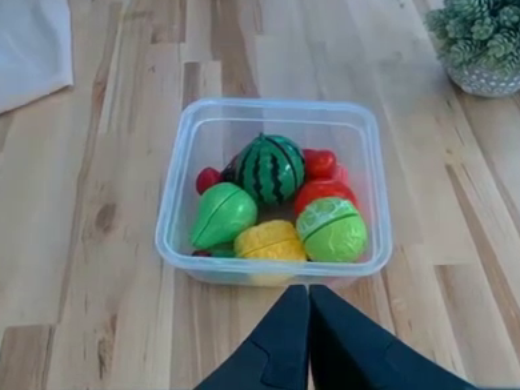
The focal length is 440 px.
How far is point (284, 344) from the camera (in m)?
0.073
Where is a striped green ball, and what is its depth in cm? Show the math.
Position in the image: (271, 167)
Opposite edges: (242, 150), (299, 188)
Apparent span = sqrt((299 - 242)^2 + (188 - 150)^2) = 69 px
Actual span ≈ 6.0 cm
Distance from the camera = focal length * actual span / apparent span = 440 * 6.0 / 69 = 38.3 cm
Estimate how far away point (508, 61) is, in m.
0.417
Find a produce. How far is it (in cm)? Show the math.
Position in the image: (272, 200)
Opposite edges: (243, 149), (298, 189)
Apparent span = sqrt((298 - 243)^2 + (189 - 149)^2) = 68 px
Actual span ≈ 5.9 cm
Distance from the camera = focal length * actual span / apparent span = 440 * 5.9 / 68 = 38.2 cm
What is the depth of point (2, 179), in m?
0.421
